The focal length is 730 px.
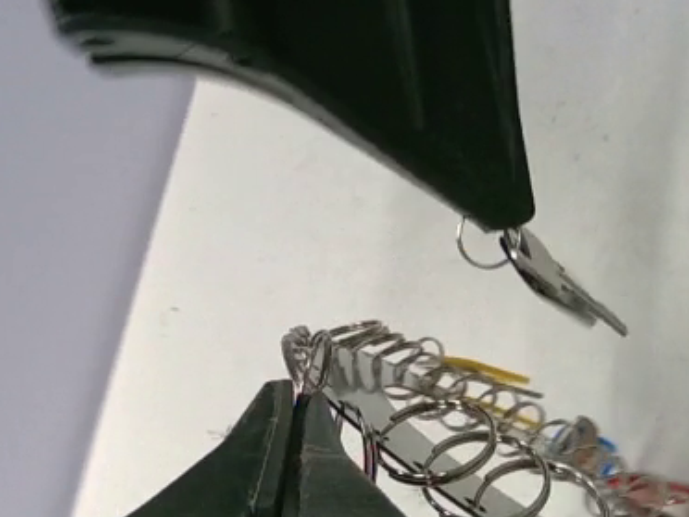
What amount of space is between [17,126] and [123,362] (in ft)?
0.810

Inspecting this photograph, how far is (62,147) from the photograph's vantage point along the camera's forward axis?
0.719 metres

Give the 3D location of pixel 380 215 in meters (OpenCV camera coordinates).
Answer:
(0.024, -0.028, 0.497)

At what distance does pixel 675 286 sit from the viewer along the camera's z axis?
32.7 cm

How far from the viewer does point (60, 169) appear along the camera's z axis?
2.348ft

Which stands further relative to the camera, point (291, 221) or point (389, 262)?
point (291, 221)

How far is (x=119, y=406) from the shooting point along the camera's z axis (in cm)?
69.4

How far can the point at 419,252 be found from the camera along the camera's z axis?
1.497 ft

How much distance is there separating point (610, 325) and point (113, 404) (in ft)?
1.700

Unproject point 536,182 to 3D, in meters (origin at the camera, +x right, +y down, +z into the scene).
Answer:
(0.104, -0.041, 0.406)

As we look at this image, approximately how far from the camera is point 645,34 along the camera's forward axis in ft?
1.268

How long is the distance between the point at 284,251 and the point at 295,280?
0.034 m

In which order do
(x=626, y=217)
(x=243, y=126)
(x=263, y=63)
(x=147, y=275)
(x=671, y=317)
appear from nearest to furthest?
(x=263, y=63) → (x=671, y=317) → (x=626, y=217) → (x=243, y=126) → (x=147, y=275)

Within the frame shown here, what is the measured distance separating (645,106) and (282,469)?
0.333 meters

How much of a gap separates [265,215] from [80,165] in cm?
24.2

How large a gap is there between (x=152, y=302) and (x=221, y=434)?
20.8 centimetres

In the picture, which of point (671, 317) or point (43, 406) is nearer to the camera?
point (671, 317)

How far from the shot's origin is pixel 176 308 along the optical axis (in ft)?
2.202

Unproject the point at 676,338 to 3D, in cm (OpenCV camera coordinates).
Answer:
(14.4, 3.5, 31.7)

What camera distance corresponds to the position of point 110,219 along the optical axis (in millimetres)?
748

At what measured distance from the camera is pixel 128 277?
0.757 m

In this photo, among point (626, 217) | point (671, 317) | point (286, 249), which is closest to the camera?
point (671, 317)

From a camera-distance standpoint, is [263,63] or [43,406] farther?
[43,406]
